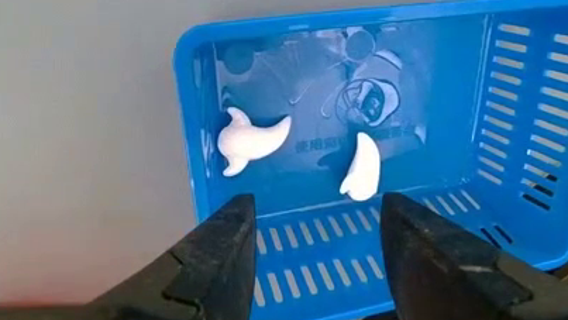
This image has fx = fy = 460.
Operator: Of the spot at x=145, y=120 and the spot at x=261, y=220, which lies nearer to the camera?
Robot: spot at x=145, y=120
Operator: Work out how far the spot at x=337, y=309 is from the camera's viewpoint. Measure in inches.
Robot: 6.9
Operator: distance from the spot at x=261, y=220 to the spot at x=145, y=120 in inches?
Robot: 2.8
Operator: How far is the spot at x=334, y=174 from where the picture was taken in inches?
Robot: 8.3
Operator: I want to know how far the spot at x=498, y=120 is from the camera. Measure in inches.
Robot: 8.3
